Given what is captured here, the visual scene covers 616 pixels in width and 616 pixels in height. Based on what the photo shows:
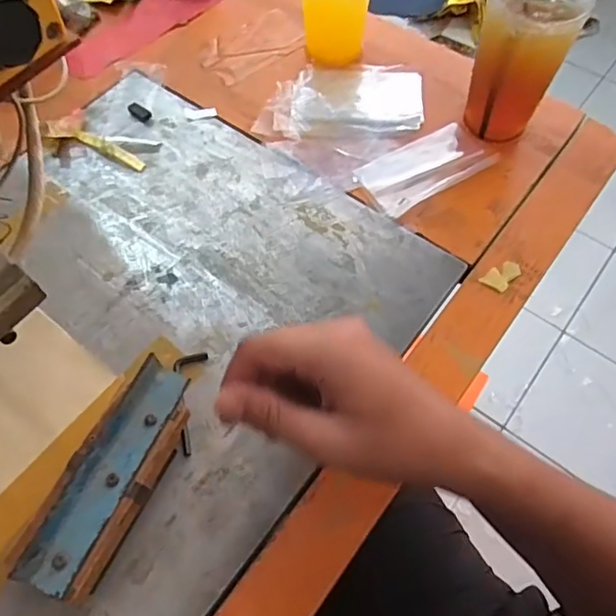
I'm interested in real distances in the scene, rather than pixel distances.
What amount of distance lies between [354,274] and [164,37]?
364 millimetres

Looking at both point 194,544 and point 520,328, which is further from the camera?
point 520,328

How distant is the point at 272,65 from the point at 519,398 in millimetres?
993

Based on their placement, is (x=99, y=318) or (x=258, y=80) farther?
(x=258, y=80)

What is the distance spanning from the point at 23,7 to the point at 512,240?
1.263 feet

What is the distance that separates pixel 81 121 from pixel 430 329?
0.391 meters

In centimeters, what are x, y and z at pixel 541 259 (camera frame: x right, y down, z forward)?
(19.7, -4.1, 45.7)

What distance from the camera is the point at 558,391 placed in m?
1.272

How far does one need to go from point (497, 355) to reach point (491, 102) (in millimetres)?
928

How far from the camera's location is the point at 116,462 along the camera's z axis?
341mm

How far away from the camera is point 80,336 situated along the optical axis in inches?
16.76

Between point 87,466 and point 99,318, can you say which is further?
point 99,318

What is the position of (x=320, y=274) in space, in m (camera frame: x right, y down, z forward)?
(0.011, -0.028, 0.449)

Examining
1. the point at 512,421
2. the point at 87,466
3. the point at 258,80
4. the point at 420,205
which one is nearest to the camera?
the point at 87,466

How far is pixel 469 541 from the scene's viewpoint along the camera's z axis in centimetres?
49.2

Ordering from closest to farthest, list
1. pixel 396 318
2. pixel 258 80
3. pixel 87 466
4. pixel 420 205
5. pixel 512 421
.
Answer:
1. pixel 87 466
2. pixel 396 318
3. pixel 420 205
4. pixel 258 80
5. pixel 512 421

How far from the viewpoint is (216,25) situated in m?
0.610

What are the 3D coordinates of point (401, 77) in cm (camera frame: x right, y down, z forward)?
(9.6, -23.8, 56.4)

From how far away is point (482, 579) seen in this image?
47.9 cm

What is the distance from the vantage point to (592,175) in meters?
0.506

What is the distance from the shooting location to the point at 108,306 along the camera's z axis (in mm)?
439

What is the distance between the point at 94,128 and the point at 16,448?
1.023 ft

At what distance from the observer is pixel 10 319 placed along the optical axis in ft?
0.990
